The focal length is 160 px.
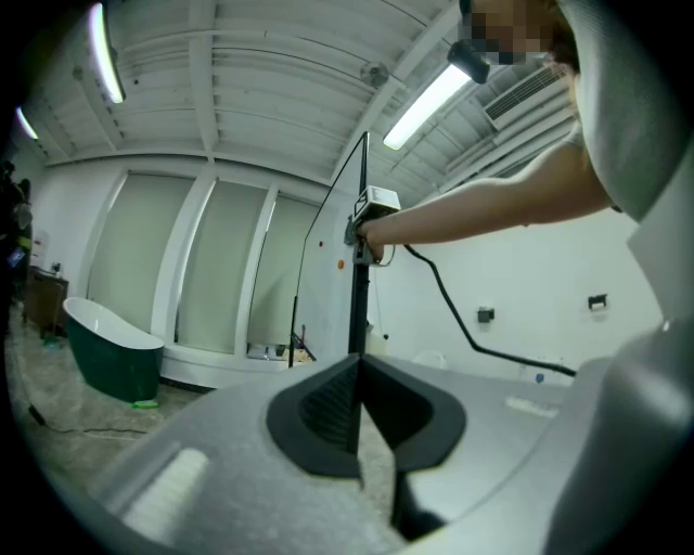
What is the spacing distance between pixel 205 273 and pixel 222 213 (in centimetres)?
70.6

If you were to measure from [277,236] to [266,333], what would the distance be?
1.039 metres

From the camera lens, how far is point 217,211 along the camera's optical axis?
147.7 centimetres

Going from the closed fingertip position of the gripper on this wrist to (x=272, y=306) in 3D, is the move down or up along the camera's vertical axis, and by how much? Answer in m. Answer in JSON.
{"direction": "down", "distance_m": 0.256}

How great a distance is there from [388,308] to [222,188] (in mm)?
2529

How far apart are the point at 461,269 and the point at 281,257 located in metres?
2.016

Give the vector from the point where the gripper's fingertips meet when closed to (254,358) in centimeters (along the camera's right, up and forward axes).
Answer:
(-92.7, -73.9, 123.1)

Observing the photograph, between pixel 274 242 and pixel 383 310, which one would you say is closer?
pixel 274 242

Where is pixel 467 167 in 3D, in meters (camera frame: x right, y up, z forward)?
(1.180, 1.090, 1.252)

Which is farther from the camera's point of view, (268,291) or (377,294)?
(377,294)

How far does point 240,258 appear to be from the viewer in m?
1.515

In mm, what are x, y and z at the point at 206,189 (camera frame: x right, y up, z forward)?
(-1642, 994, 1381)

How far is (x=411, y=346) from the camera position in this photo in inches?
79.61

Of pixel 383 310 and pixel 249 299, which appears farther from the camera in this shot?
pixel 383 310

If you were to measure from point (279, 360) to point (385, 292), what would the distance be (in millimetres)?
1429

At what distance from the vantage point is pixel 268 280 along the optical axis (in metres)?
1.590

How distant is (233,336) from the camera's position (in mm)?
1343

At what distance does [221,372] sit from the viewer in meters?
1.132

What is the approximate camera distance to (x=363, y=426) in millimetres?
1024

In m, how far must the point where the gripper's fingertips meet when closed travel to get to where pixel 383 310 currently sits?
1.919

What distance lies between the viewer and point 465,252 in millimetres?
1635

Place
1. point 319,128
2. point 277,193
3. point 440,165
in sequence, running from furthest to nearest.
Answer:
point 277,193 → point 440,165 → point 319,128

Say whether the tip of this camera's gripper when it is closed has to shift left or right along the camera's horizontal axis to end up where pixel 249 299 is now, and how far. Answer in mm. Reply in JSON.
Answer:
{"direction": "left", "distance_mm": 992}

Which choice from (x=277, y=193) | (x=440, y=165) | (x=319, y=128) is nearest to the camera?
(x=319, y=128)

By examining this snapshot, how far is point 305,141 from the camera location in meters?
1.413

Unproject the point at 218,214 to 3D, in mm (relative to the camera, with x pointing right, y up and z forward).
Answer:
(-1475, 693, 1479)

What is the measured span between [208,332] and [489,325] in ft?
8.844
